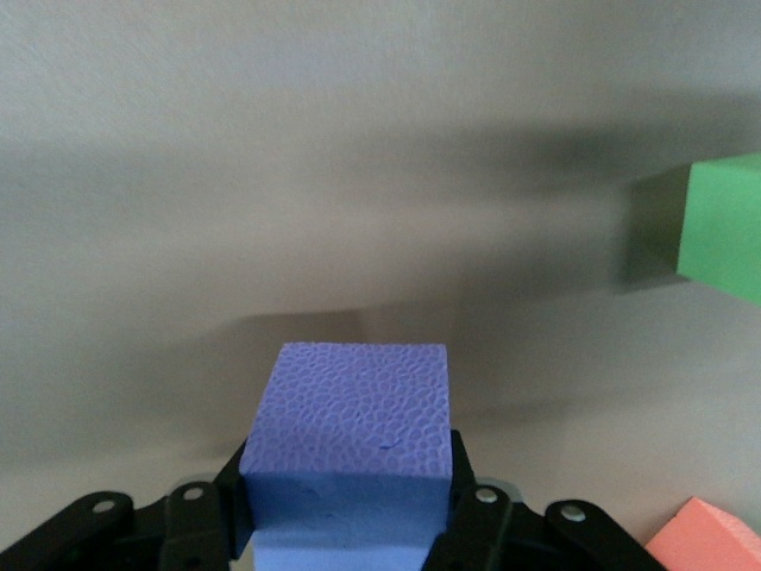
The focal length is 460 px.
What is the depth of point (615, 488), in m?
0.304
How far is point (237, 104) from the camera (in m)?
0.181
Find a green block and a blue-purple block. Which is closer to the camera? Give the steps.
Green block: pixel (719, 249), depth ≈ 22.0 cm
Blue-purple block: pixel (347, 458), depth ≈ 12.4 cm
Depths: 12.4 < 22.0
Closer to the camera: blue-purple block
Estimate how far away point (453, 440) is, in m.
0.147
